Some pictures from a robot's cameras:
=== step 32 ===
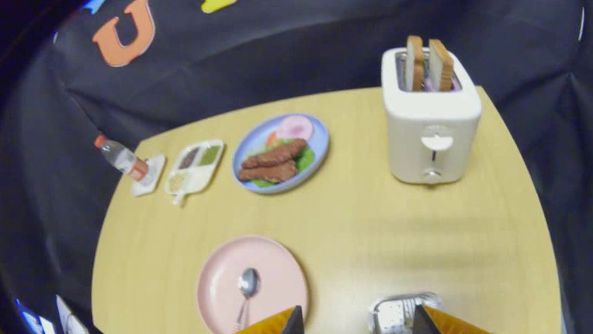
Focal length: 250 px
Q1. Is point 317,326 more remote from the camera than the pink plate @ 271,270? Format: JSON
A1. {"value": false}

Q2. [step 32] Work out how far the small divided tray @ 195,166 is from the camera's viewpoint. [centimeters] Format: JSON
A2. {"value_cm": 57.7}

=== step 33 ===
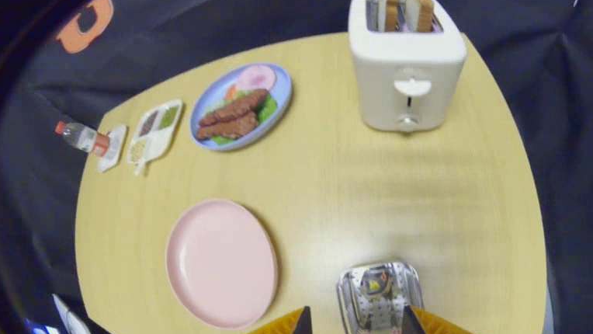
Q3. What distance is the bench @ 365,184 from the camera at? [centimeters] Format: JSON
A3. {"value_cm": 33.0}

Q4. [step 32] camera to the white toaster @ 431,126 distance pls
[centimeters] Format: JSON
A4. {"value_cm": 26.2}

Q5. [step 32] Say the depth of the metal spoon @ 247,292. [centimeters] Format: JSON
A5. {"value_cm": 34.0}

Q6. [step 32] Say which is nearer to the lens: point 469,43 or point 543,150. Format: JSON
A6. {"value": "point 469,43"}

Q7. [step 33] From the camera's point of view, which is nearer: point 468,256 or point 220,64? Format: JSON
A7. {"value": "point 468,256"}

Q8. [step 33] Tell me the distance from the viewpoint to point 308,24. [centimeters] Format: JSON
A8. {"value_cm": 54.8}

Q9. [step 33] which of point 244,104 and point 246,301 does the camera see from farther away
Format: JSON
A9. {"value": "point 244,104"}

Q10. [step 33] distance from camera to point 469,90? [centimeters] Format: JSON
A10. {"value_cm": 34.5}

